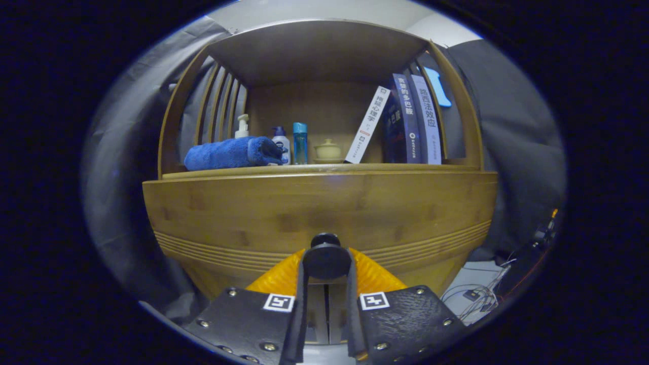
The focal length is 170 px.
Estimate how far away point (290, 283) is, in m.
0.092
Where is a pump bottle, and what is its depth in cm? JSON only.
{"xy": [242, 126], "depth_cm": 41.4}
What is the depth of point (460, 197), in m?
0.183
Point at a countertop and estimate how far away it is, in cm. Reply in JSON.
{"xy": [324, 170], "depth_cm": 17.1}
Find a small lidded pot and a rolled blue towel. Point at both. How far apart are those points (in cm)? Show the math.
Small lidded pot: at (328, 150), depth ≈ 41.4 cm
Rolled blue towel: at (230, 153), depth ≈ 22.6 cm
Difference in the image plane ≈ 16.3 cm
Depth difference = 41.4 − 22.6 = 18.8 cm
Straight-line distance = √(difference in the image plane² + depth difference²) = √(16.3² + 18.8²) = 24.9 cm
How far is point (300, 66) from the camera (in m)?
0.368
